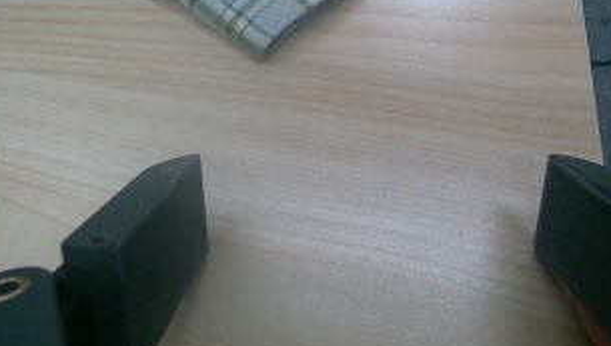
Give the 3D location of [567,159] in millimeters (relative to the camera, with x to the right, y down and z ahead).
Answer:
(50, -3, 80)

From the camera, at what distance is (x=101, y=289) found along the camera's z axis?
0.064m

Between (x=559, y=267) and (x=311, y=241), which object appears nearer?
(x=559, y=267)

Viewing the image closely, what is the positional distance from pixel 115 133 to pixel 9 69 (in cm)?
4.3

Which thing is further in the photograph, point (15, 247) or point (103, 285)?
point (15, 247)

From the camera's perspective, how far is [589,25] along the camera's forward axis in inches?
39.02

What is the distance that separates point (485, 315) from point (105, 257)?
0.253 feet

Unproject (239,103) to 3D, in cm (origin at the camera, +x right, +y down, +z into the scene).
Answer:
(-1.8, -2.0, 12.3)

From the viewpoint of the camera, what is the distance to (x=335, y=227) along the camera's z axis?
106 mm

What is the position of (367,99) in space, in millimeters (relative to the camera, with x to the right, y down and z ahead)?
(18, -21, 122)

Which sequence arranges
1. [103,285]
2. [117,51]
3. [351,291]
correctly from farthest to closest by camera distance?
1. [117,51]
2. [351,291]
3. [103,285]

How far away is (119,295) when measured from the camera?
0.064 meters

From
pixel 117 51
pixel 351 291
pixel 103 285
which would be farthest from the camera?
pixel 117 51

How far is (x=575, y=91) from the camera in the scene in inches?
4.69

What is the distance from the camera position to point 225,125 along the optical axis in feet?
0.396

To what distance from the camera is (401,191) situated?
109mm

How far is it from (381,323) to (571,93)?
0.280 feet

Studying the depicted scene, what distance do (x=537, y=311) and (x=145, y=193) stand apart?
0.085 meters

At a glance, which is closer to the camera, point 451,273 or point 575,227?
point 575,227

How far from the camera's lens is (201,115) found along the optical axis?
12.2 cm

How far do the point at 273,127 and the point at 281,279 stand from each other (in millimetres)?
41

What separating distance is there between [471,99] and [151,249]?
9.3cm

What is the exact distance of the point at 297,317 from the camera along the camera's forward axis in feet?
0.319
